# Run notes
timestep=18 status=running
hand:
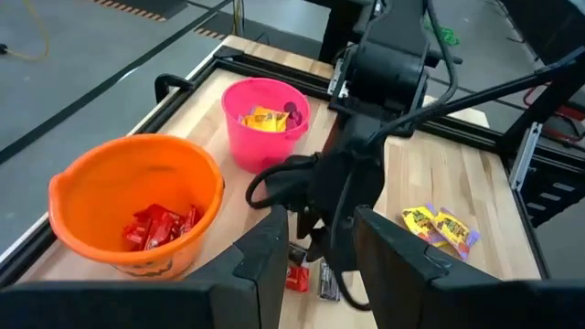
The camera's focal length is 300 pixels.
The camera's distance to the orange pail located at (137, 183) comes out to 39.0 centimetres.
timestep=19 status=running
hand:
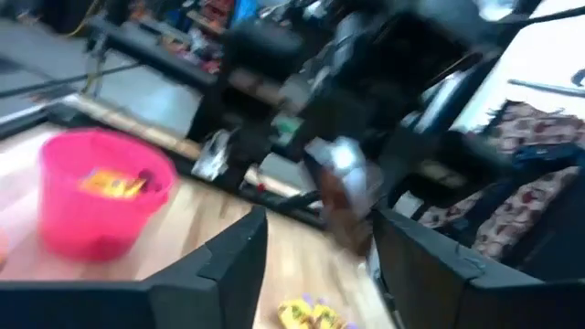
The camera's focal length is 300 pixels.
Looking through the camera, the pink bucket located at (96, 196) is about 30.5 centimetres away.
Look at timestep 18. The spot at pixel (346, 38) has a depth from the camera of 96.2 centimetres.
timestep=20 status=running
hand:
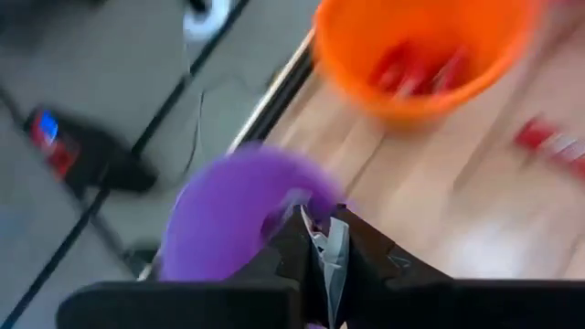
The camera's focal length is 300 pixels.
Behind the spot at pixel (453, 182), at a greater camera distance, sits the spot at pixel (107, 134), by 123.2 centimetres.
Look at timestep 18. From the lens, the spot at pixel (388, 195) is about 55.4 centimetres away.
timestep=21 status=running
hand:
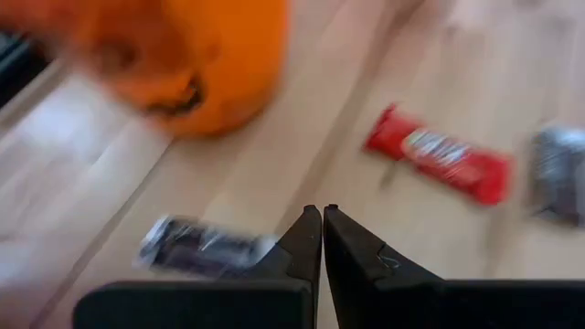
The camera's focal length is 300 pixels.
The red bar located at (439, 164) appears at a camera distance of 18.2 centimetres.
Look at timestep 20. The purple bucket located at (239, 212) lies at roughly 34.4 centimetres from the camera.
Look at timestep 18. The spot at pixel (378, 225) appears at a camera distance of 8.8 centimetres.
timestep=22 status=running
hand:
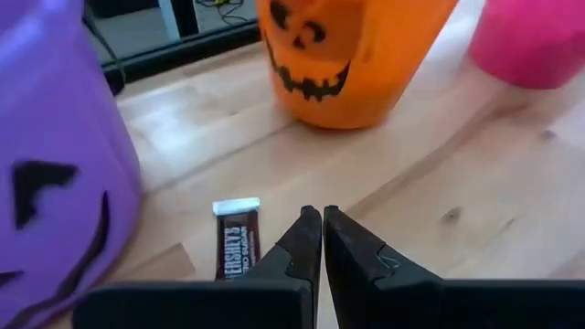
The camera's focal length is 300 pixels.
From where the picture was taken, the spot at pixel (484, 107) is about 28.8 centimetres away.
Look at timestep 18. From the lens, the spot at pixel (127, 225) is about 39.0 centimetres away.
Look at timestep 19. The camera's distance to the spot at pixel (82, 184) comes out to 39.1 centimetres.
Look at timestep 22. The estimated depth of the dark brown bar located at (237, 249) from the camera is 18.8 centimetres.
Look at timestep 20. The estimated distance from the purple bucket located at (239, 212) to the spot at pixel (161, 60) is 170.1 centimetres.
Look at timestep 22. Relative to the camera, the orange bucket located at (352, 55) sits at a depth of 17.7 centimetres.
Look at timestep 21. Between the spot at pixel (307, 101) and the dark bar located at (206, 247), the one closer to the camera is the dark bar located at (206, 247).
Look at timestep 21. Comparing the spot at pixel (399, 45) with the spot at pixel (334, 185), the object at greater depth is the spot at pixel (399, 45).
